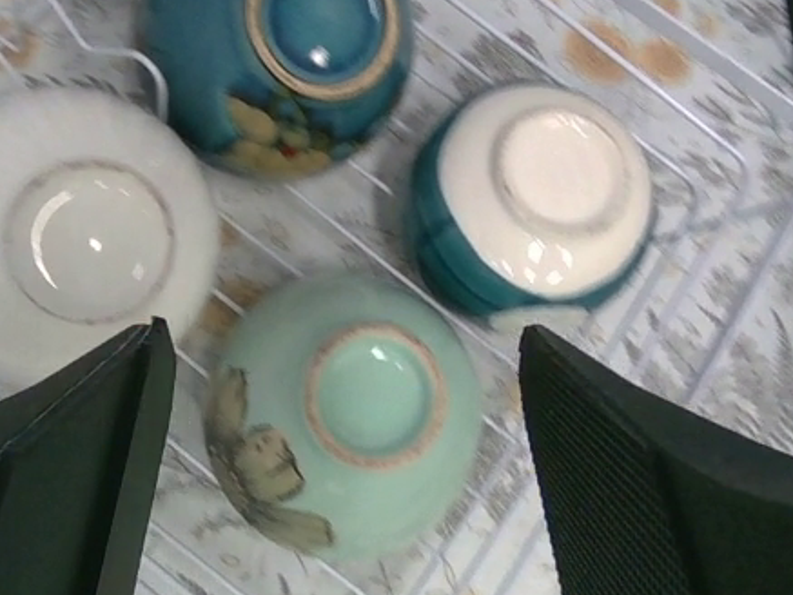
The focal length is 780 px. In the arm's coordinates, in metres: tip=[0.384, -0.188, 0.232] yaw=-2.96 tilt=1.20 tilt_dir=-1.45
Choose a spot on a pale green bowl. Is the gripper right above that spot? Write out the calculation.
Pale green bowl: at (349, 410)
Where the gripper would land: (280, 409)
Offset right in the picture: about 0.023 m
Offset up in the picture: about 0.000 m
Picture right, in the arm's axes = (cos(yaw), sin(yaw)) = (cos(-2.96), sin(-2.96)) = (-0.984, -0.181)
Picture up, in the arm's axes = (-sin(yaw), cos(yaw)) = (0.181, -0.984)
Move = offset right * picture right + offset up * picture up = 0.023 * (-0.984, -0.181) + 0.000 * (0.181, -0.984) = (-0.023, -0.004) m
Goal = tip + move = (0.384, -0.188) + (-0.023, -0.004) = (0.361, -0.192) m
Length of the move = sqrt((-0.023)^2 + (-0.004)^2) = 0.023 m
Lined up (within 0.02 m)? 0.023 >= 0.02, so no
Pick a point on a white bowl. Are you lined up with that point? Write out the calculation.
White bowl: at (68, 234)
Where the gripper would land: (280, 409)
Offset right in the picture: about -0.073 m
Offset up in the picture: about 0.050 m
Picture right, in the arm's axes = (cos(yaw), sin(yaw)) = (cos(-2.96), sin(-2.96)) = (-0.984, -0.181)
Picture up, in the arm's axes = (-sin(yaw), cos(yaw)) = (0.181, -0.984)
Move = offset right * picture right + offset up * picture up = -0.073 * (-0.984, -0.181) + 0.050 * (0.181, -0.984) = (0.081, -0.036) m
Goal = tip + move = (0.384, -0.188) + (0.081, -0.036) = (0.465, -0.224) m
Length of the move = sqrt(0.081^2 + (-0.036)^2) = 0.089 m
Lined up (within 0.02 m)? 0.089 >= 0.02, so no
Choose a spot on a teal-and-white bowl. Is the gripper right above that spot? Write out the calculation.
Teal-and-white bowl: at (536, 200)
Where the gripper would land: (280, 409)
Offset right in the picture: about 0.097 m
Offset up in the picture: about 0.083 m
Picture right, in the arm's axes = (cos(yaw), sin(yaw)) = (cos(-2.96), sin(-2.96)) = (-0.984, -0.181)
Picture up, in the arm's axes = (-sin(yaw), cos(yaw)) = (0.181, -0.984)
Move = offset right * picture right + offset up * picture up = 0.097 * (-0.984, -0.181) + 0.083 * (0.181, -0.984) = (-0.080, -0.099) m
Goal = tip + move = (0.384, -0.188) + (-0.080, -0.099) = (0.304, -0.287) m
Length of the move = sqrt((-0.080)^2 + (-0.099)^2) = 0.127 m
Lined up (within 0.02 m)? 0.127 >= 0.02, so no
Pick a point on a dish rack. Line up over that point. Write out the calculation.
Dish rack: at (717, 182)
Where the gripper would land: (280, 409)
Offset right in the picture: about 0.243 m
Offset up in the picture: about 0.136 m
Picture right, in the arm's axes = (cos(yaw), sin(yaw)) = (cos(-2.96), sin(-2.96)) = (-0.984, -0.181)
Picture up, in the arm's axes = (-sin(yaw), cos(yaw)) = (0.181, -0.984)
Move = offset right * picture right + offset up * picture up = 0.243 * (-0.984, -0.181) + 0.136 * (0.181, -0.984) = (-0.214, -0.178) m
Goal = tip + move = (0.384, -0.188) + (-0.214, -0.178) = (0.170, -0.366) m
Length of the move = sqrt((-0.214)^2 + (-0.178)^2) = 0.278 m
Lined up before moving (within 0.02 m)? 0.278 >= 0.02, so no
